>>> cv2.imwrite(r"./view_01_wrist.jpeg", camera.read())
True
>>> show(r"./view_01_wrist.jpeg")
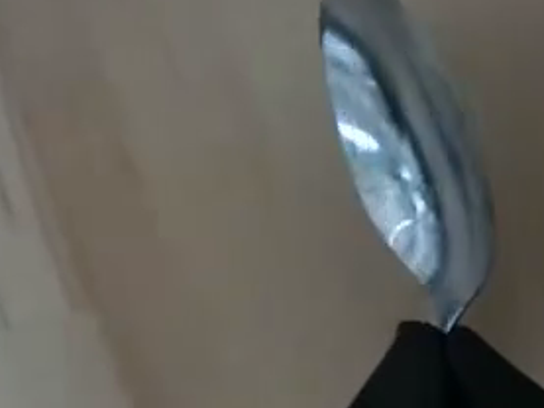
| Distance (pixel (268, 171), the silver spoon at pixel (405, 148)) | 0.026 meters |
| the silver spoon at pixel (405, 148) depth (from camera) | 0.097 meters |
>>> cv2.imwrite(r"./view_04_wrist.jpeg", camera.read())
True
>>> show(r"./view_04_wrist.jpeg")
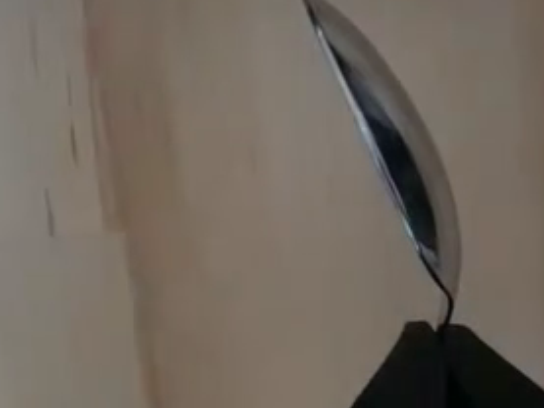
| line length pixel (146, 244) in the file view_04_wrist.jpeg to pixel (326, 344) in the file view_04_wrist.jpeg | 0.061 meters |
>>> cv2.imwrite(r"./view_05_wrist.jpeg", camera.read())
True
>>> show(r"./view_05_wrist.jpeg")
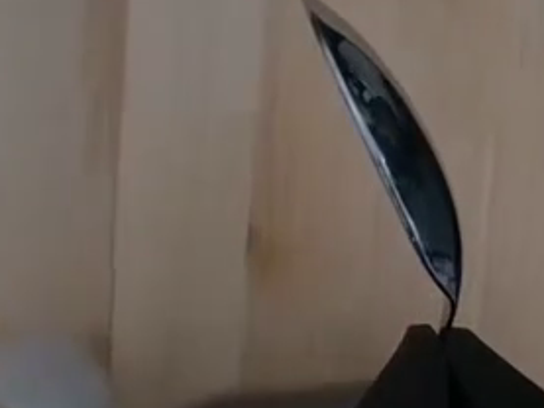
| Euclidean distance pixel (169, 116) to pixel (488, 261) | 0.137 meters |
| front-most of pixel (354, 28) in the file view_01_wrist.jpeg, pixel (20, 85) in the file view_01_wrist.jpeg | pixel (354, 28) in the file view_01_wrist.jpeg |
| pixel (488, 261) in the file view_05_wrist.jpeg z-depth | 0.253 meters |
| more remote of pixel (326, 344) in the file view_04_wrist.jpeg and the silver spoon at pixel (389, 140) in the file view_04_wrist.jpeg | pixel (326, 344) in the file view_04_wrist.jpeg |
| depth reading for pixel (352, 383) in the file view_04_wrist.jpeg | 0.186 meters |
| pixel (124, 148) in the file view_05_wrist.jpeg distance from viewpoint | 0.242 meters |
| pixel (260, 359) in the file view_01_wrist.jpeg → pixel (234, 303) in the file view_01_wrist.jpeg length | 0.012 meters |
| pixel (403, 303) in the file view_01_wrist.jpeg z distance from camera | 0.108 meters |
